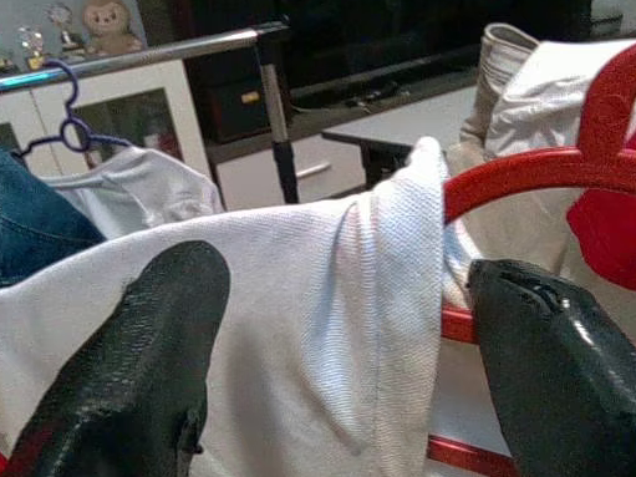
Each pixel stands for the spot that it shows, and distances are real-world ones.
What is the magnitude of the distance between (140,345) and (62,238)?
20.57 inches

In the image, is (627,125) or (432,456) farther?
(432,456)

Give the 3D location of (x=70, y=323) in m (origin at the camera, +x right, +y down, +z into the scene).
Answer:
(-0.083, 0.029, 0.168)

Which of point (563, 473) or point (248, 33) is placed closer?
point (563, 473)

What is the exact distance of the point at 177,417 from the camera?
2.79 inches

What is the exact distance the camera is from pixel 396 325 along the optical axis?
11.1 centimetres

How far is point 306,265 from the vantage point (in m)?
0.12

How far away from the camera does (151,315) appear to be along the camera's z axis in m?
0.07

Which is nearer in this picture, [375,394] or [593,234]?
[375,394]

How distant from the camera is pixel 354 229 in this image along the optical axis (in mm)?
114

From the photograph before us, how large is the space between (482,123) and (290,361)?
2.089 feet

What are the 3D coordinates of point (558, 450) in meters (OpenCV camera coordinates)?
(0.033, 0.029, 0.069)

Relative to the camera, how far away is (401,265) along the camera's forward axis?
107mm

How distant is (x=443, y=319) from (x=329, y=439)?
45 mm

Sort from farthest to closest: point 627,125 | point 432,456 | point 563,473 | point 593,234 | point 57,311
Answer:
point 593,234
point 57,311
point 432,456
point 627,125
point 563,473

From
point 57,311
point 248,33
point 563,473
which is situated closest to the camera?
point 563,473

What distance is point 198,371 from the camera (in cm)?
8.6

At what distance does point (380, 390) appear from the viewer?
11.6cm

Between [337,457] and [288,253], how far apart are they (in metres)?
0.05

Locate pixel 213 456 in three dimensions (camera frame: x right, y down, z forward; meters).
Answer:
(-0.032, 0.066, 0.152)

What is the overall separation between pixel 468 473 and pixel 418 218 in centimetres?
6.7

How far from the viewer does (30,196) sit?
51.1 centimetres

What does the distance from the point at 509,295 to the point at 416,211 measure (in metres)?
0.03
